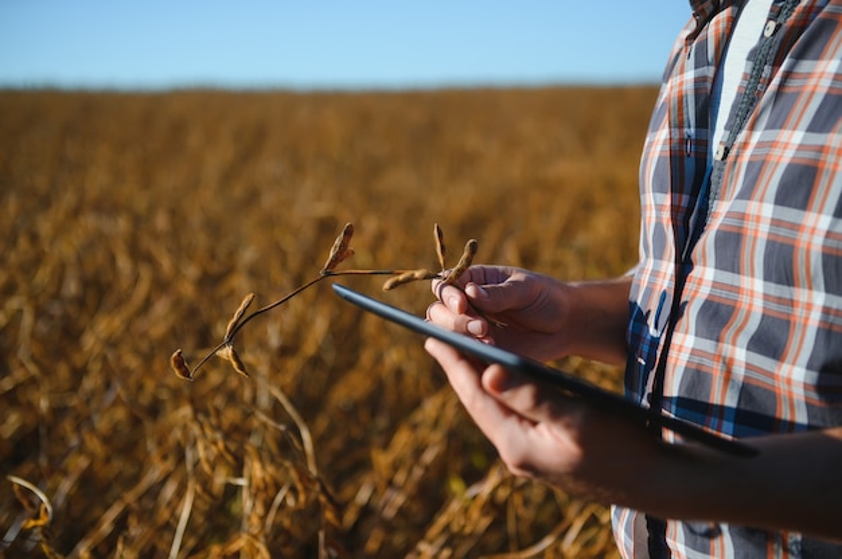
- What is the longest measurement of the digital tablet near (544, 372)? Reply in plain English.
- That's around 22.6 cm.
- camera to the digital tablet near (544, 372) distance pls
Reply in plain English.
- I'd estimate 47.1 cm.
